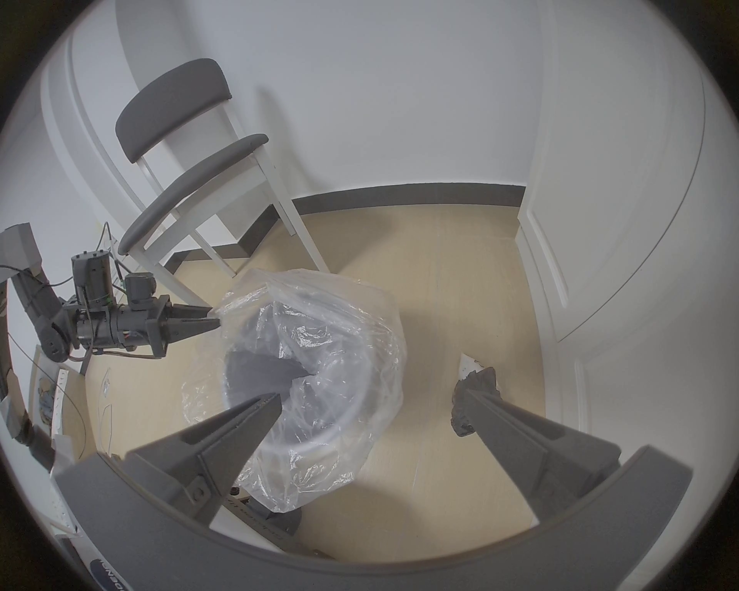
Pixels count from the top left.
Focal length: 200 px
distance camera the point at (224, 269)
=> Its depth is about 73.7 cm.
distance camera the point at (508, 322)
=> Its depth is about 42.5 cm.
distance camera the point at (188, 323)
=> Its depth is about 19.7 cm.
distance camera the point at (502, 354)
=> Its depth is about 39.0 cm.
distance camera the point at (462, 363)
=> Its depth is about 37.5 cm.
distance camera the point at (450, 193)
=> Its depth is about 68.5 cm.
